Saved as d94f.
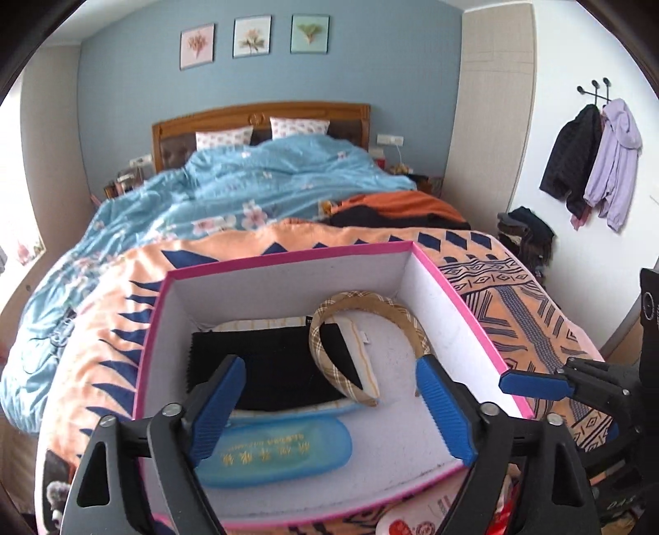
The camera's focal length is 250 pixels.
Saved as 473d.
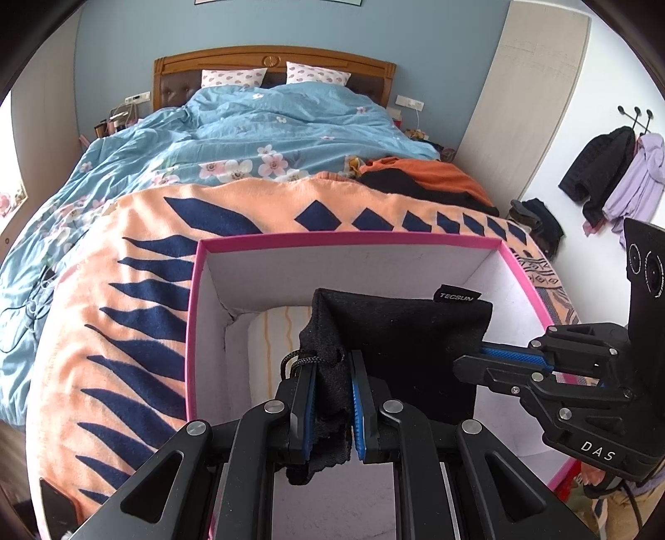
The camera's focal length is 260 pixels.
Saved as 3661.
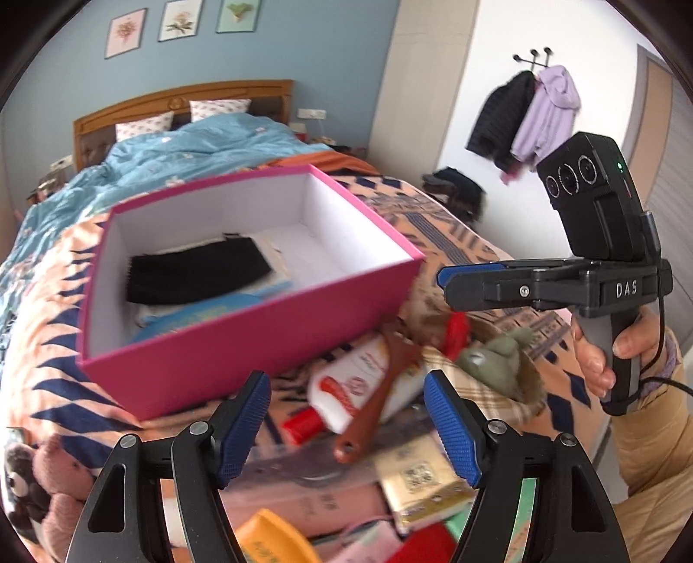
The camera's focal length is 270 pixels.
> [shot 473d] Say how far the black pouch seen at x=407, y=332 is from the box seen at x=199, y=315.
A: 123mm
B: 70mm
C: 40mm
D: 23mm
A: 123mm
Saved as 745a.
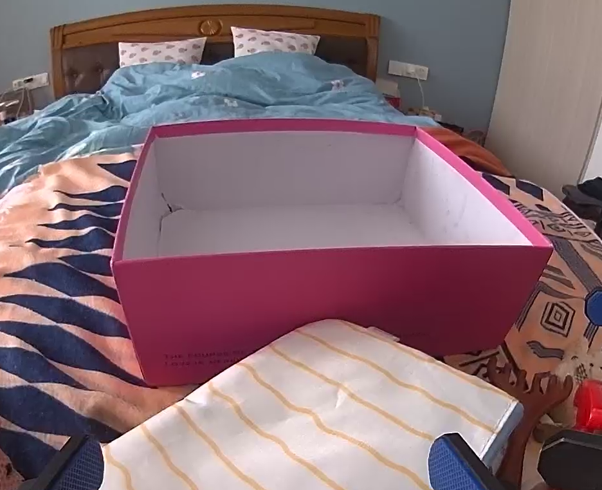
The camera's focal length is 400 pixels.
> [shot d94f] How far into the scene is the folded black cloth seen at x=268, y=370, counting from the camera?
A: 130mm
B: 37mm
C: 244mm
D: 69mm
C: 244mm
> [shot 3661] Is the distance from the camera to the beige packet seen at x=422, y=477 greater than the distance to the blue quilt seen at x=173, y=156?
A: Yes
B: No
B: No
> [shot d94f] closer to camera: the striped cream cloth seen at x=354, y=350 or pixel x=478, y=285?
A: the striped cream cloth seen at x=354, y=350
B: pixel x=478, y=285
A: the striped cream cloth seen at x=354, y=350
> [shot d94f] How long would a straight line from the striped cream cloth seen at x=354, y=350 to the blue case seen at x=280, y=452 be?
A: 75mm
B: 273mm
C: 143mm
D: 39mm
C: 143mm
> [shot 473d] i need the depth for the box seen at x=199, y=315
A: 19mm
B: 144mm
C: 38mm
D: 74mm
B: 144mm
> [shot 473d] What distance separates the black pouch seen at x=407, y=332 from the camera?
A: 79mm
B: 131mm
B: 131mm
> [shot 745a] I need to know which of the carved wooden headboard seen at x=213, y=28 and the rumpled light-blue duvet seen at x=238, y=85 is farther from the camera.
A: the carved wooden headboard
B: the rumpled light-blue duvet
A: the carved wooden headboard
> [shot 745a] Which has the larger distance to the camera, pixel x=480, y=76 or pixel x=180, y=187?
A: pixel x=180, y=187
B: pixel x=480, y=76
B: pixel x=480, y=76
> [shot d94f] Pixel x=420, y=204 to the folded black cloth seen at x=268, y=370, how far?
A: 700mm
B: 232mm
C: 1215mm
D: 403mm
A: 700mm
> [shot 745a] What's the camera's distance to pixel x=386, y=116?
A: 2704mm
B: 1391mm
B: 1391mm
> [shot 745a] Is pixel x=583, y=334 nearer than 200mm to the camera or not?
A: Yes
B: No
B: No
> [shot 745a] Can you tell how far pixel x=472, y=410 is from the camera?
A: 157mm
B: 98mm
A: 157mm
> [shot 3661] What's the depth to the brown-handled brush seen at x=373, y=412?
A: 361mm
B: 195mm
B: 195mm
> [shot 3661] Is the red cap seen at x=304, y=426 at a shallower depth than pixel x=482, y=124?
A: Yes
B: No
A: Yes
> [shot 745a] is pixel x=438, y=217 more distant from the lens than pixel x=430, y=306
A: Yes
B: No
A: Yes
